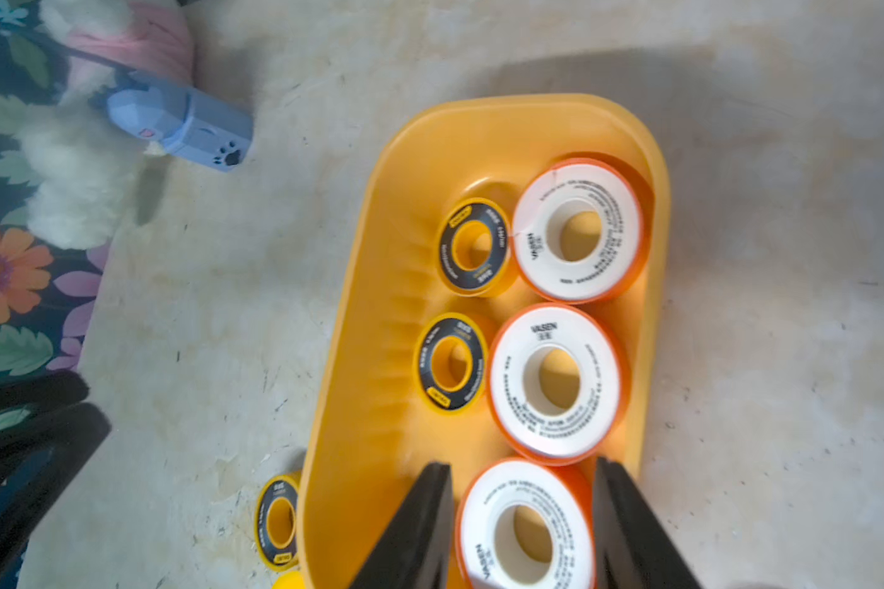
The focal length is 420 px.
forward gripper travel left to the black-and-yellow spool at [277, 531] = 11.2cm.
the white-faced spool at [525, 549] along-axis offset from the jaw tips = 6.6cm.
the black-and-yellow spool at [277, 531] lateral side vs the fingertips = Left.
alignment offset from the gripper axis to the white-faced spool at [525, 549] = Right: 1.0cm and down: 13.8cm.
